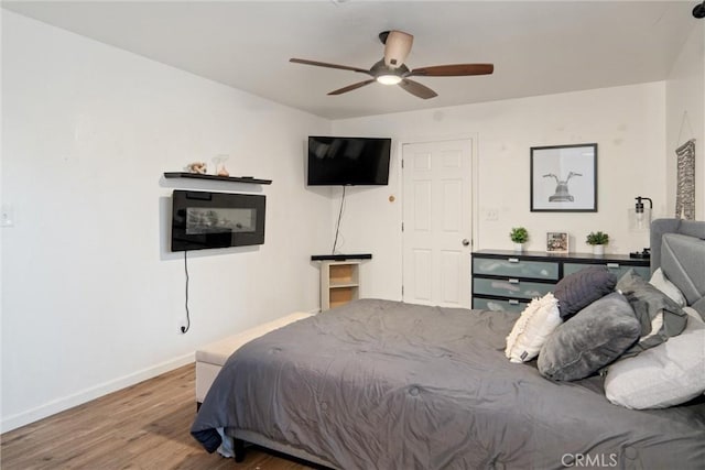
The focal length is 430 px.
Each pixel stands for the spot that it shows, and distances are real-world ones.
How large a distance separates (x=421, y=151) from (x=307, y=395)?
12.2ft

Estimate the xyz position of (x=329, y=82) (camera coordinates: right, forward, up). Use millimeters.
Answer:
(-205, 3914, 1391)

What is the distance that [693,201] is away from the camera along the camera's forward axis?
2.79m

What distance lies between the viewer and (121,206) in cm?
320

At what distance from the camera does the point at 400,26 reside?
2.72m

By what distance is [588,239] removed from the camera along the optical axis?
13.6 ft

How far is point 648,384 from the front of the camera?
1448mm

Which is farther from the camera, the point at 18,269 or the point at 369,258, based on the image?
the point at 369,258

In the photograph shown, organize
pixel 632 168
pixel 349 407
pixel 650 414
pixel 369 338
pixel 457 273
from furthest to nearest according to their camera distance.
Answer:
1. pixel 457 273
2. pixel 632 168
3. pixel 369 338
4. pixel 349 407
5. pixel 650 414

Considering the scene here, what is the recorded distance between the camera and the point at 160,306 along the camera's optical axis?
3.51 metres

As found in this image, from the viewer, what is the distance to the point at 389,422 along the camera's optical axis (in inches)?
69.0

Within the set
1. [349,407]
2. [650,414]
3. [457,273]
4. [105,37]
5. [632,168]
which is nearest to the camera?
[650,414]

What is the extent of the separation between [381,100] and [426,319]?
8.94 feet

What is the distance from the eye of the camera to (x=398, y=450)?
172 cm

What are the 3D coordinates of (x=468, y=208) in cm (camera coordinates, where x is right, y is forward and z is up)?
(130, 483, 30)

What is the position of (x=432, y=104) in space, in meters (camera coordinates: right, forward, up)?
(0.89, 4.79, 1.46)

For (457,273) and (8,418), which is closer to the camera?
(8,418)

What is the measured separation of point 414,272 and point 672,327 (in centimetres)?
355

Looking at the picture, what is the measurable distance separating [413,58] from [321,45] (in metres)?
0.74

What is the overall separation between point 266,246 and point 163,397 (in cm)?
192

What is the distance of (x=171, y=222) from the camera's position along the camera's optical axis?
3504mm

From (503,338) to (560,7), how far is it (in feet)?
6.35

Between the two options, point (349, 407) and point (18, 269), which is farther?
point (18, 269)
